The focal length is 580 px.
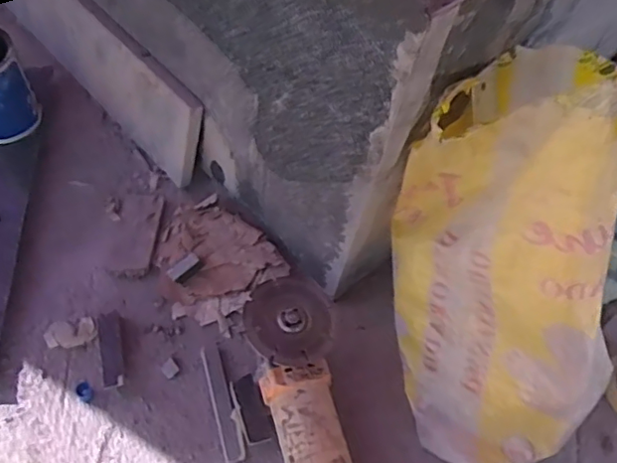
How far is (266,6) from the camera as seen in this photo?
50.4 cm

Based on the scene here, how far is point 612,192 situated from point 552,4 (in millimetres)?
192

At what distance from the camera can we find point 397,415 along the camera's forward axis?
0.66m

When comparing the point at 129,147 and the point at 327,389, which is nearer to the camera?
the point at 327,389

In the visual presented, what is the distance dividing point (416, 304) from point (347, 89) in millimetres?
245

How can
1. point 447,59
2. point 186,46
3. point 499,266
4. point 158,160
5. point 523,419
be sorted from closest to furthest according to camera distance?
point 447,59 → point 499,266 → point 523,419 → point 186,46 → point 158,160

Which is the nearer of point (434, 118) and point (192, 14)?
point (434, 118)

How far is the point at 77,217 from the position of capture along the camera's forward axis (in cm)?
74.7

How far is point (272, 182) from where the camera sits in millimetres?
672

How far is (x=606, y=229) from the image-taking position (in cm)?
45.1

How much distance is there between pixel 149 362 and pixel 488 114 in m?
0.45

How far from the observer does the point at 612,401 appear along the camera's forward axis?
0.68m

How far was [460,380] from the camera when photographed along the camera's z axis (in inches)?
23.35

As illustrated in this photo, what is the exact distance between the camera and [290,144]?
1.974ft

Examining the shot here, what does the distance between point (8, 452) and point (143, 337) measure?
18.2cm

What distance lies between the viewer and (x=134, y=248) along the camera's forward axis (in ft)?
2.39

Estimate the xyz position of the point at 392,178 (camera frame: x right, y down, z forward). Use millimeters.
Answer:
(78, -50, 544)

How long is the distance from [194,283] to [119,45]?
337 millimetres

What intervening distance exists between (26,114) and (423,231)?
0.55m

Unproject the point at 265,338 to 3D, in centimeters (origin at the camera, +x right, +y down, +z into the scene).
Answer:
(-4.4, 11.0, 59.2)

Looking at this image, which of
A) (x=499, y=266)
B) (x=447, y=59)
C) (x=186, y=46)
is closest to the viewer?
(x=447, y=59)

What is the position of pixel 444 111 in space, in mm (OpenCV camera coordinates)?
(109, -97, 473)

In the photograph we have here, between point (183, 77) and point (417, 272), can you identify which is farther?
point (183, 77)
